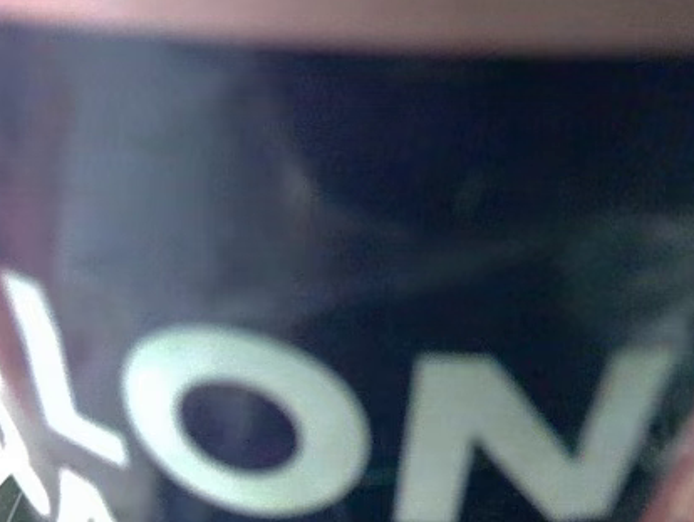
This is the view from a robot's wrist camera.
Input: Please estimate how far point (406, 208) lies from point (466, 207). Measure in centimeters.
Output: 0.4 centimetres
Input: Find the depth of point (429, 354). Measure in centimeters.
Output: 4.4 centimetres
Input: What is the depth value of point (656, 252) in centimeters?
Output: 4.3 centimetres
